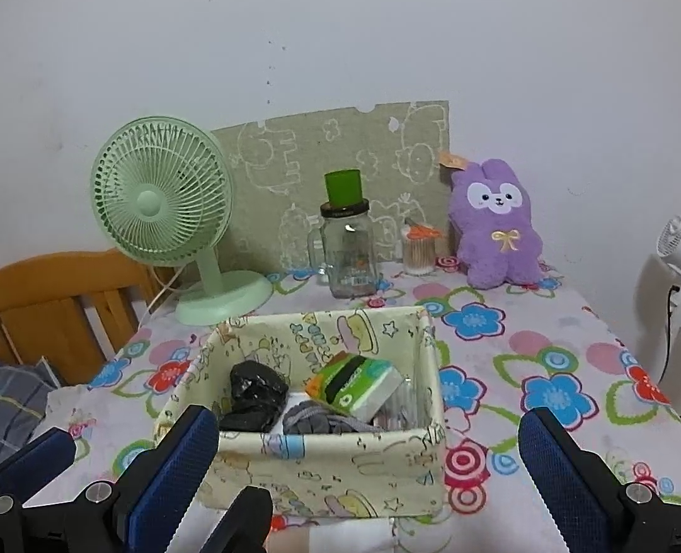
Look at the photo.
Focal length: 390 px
Question: What's the distance from my viewpoint to the green cup? Answer in a sentence.
Answer: It's 21.5 in away.

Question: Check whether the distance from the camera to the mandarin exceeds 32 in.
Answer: I don't see a mandarin.

Question: Where in the image do you see a tissue pack, and how far from the camera (in inches)?
Answer: <365, 385>, 11.2 in

Question: Depth of the purple plush from the viewer? Tell me briefly.
Answer: Looks like 21.6 in.

Question: Find a desk fan. Give the pixel, then the depth in inches.
Answer: <163, 205>, 18.3 in

